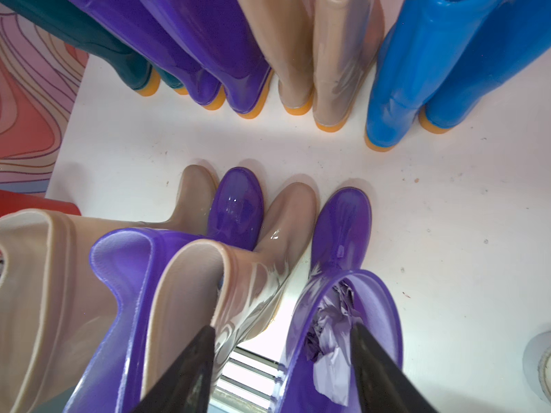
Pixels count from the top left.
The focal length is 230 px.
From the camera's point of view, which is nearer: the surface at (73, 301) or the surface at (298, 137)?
surface at (73, 301)
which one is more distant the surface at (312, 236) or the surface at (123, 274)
surface at (312, 236)
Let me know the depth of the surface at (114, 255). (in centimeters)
17.4
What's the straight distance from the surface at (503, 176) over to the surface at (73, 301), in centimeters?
54.7
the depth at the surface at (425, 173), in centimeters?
37.0
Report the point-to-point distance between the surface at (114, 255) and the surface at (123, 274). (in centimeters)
1.5
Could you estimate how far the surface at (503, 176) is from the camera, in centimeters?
34.1
